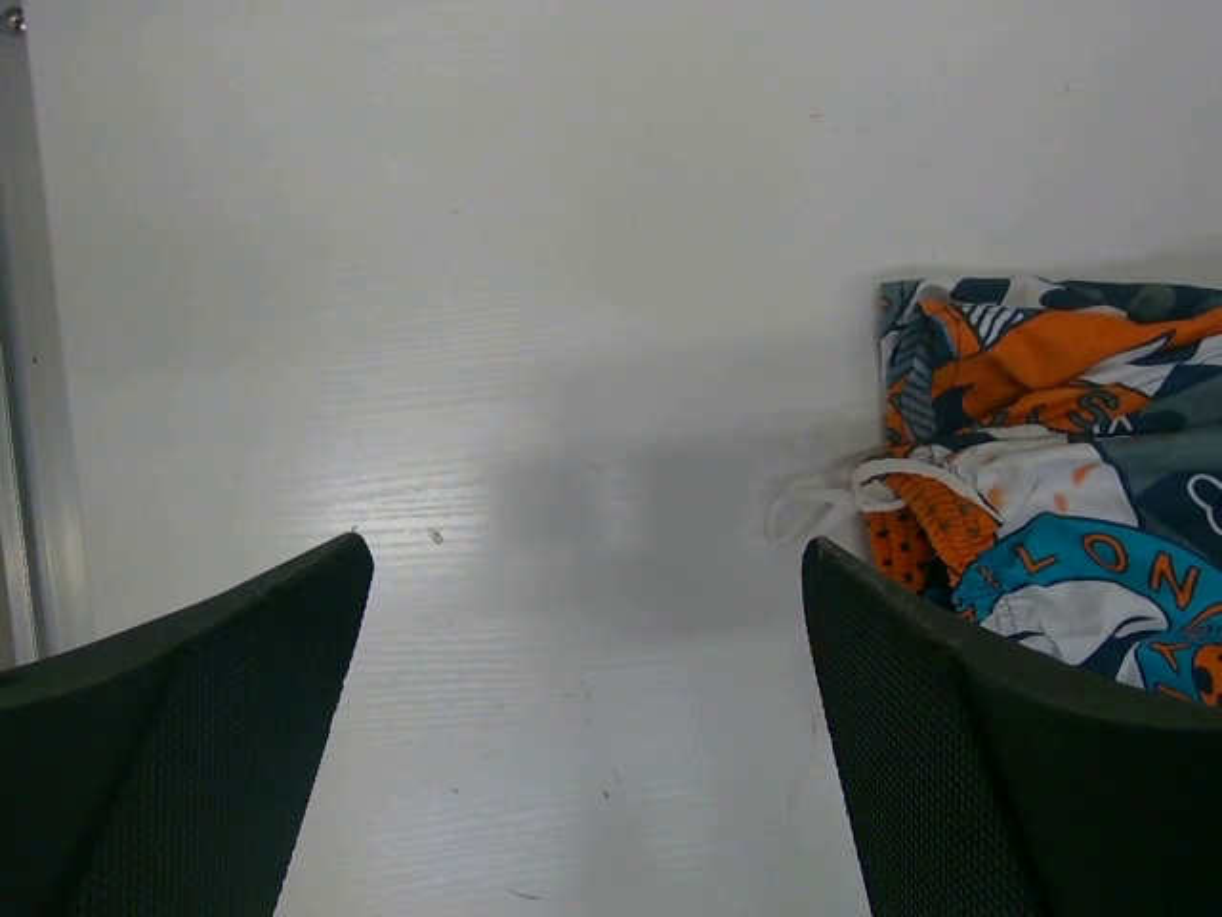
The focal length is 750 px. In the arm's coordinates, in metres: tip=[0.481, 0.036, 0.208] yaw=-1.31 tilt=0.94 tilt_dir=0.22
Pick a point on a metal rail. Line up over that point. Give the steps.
Metal rail: pixel (39, 383)
Where the gripper would land: (574, 524)
Error right in the image ≈ -0.239 m
Error up in the image ≈ 0.061 m
Image right, in the arm's axes = (cos(yaw), sin(yaw)) = (cos(-1.31), sin(-1.31)) = (0.258, -0.966)
Image up, in the arm's axes = (-sin(yaw), cos(yaw)) = (0.966, 0.258)
Move = error right × image right + error up × image up = -0.239 × (0.258, -0.966) + 0.061 × (0.966, 0.258) = (-0.003, 0.247) m
Target = tip + move = (0.481, 0.036) + (-0.003, 0.247) = (0.478, 0.283) m
Length of the move = √((-0.003)² + 0.247²) = 0.247 m
Lined up before the move (within 0.02 m)? 0.247 ≥ 0.02, so no
